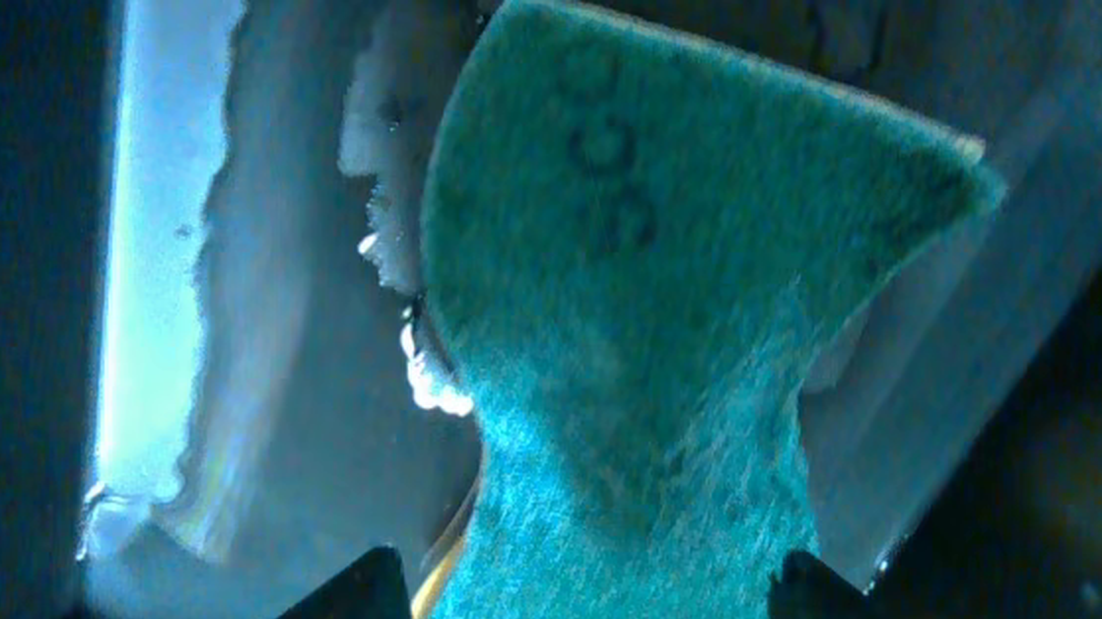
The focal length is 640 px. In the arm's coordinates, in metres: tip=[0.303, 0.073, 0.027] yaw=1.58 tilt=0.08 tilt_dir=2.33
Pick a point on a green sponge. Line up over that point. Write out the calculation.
Green sponge: at (685, 198)
Where the gripper would land: (581, 534)
Gap right in the image ≈ 0.013 m
Gap up in the image ≈ 0.056 m
Image right, in the arm's axes = (cos(yaw), sin(yaw)) = (cos(1.58), sin(1.58)) = (-0.009, 1.000)
Image up, in the arm's axes = (-sin(yaw), cos(yaw)) = (-1.000, -0.009)
Move = gap right * image right + gap up * image up = 0.013 * (-0.009, 1.000) + 0.056 * (-1.000, -0.009) = (-0.056, 0.012) m
Target = tip + move = (0.303, 0.073) + (-0.056, 0.012) = (0.247, 0.085) m
Length of the move = sqrt((-0.056)^2 + 0.012^2) = 0.057 m
Lined up before moving (within 0.02 m)? 0.057 >= 0.02, so no
